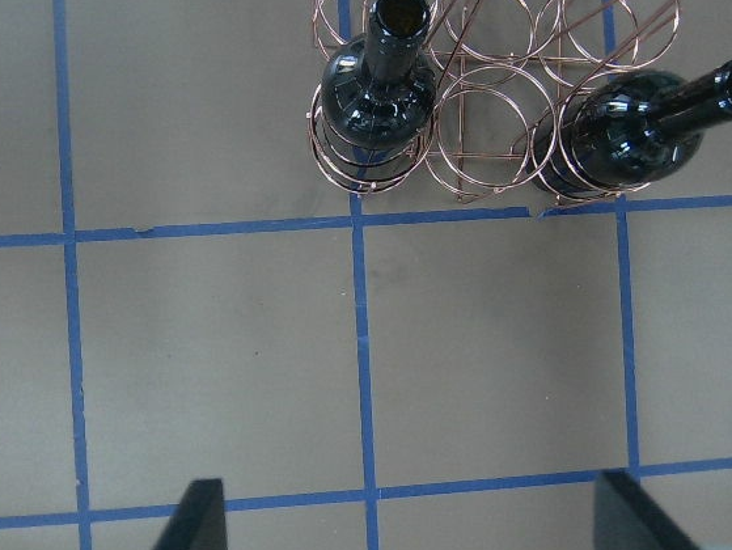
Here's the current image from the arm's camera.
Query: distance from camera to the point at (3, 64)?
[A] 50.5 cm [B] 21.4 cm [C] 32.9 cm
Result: A
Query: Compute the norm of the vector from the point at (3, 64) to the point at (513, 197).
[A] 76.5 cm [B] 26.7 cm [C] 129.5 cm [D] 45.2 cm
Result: D
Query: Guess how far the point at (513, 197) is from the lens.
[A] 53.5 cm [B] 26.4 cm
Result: A
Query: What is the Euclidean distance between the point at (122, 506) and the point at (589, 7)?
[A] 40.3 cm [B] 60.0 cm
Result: B
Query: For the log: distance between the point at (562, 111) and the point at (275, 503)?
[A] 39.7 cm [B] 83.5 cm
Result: A
